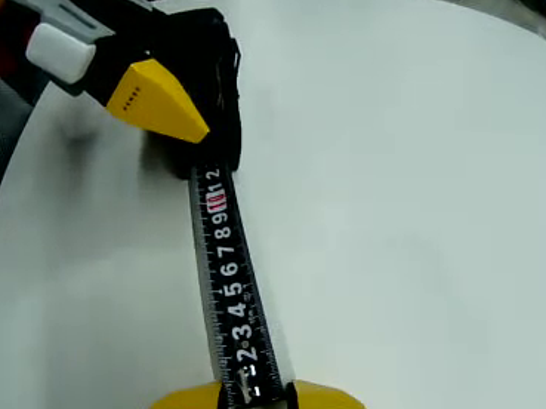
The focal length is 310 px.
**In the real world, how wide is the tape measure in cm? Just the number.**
2.5

